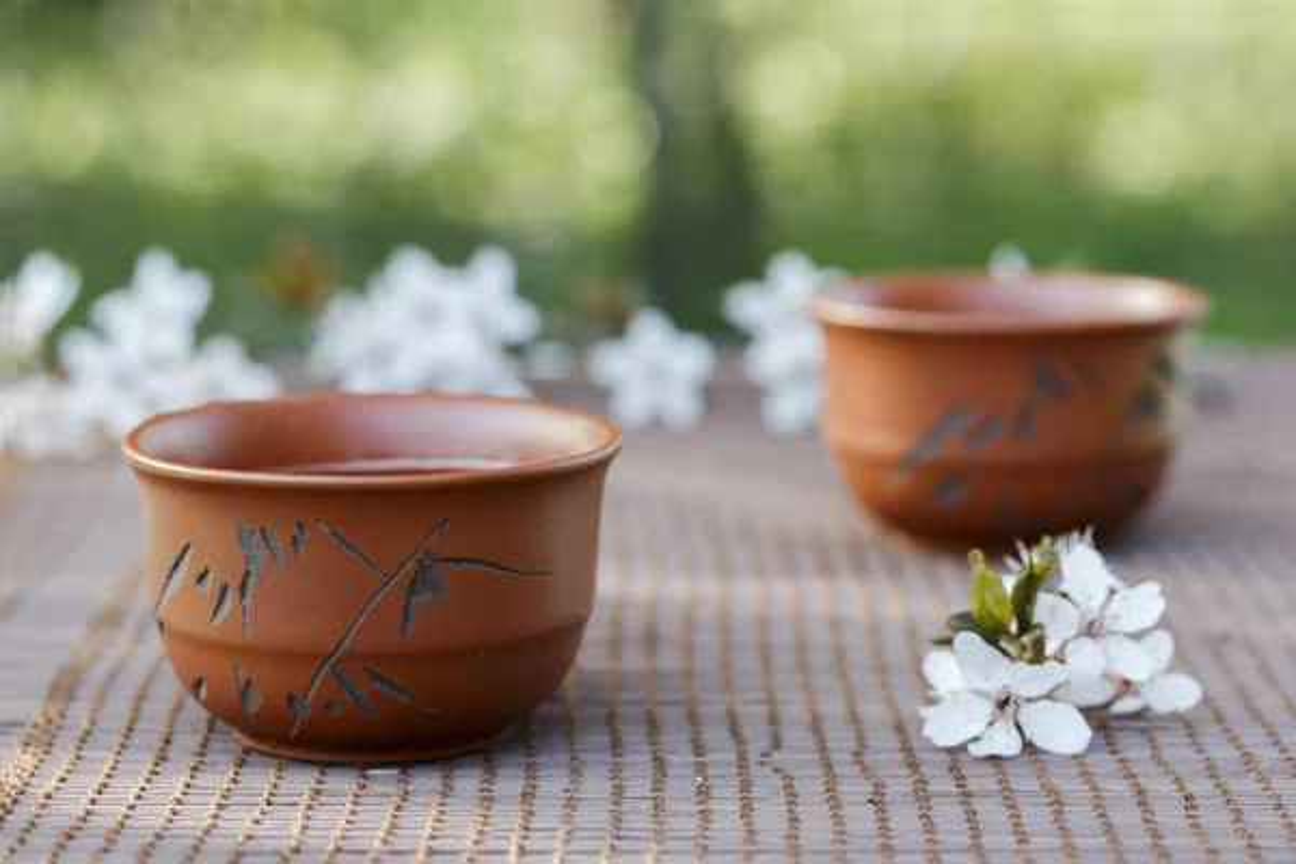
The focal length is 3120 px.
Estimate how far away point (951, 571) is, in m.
0.56
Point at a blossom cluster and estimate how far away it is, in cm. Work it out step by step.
Location: (1050, 653)
Edges: (921, 707), (1163, 614)
Size in pixels = sqrt((1163 - 921)^2 + (707 - 614)^2) = 259 px
Actual size ≈ 3.8 cm
Distance from the camera = focal length * actual size / size in pixels = 3120 * 3.8 / 259 = 45.8 cm
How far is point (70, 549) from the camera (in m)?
0.57
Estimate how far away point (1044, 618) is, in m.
0.46
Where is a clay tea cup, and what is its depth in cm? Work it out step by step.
Location: (372, 562)
Edges: (147, 571), (597, 554)
Size in pixels = sqrt((597 - 147)^2 + (571 - 554)^2) = 450 px
Actual size ≈ 6.3 cm
Distance from the camera = focal length * actual size / size in pixels = 3120 * 6.3 / 450 = 43.7 cm
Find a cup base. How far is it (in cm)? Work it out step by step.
Location: (374, 754)
Edges: (238, 741), (513, 731)
Size in pixels = sqrt((513 - 238)^2 + (741 - 731)^2) = 275 px
Actual size ≈ 3.9 cm
Distance from the camera = focal length * actual size / size in pixels = 3120 * 3.9 / 275 = 44.2 cm
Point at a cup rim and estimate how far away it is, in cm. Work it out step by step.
Location: (372, 478)
Edges: (122, 452), (618, 443)
Size in pixels = sqrt((618 - 122)^2 + (452 - 443)^2) = 496 px
Actual size ≈ 7.0 cm
Distance from the camera = focal length * actual size / size in pixels = 3120 * 7.0 / 496 = 44.0 cm
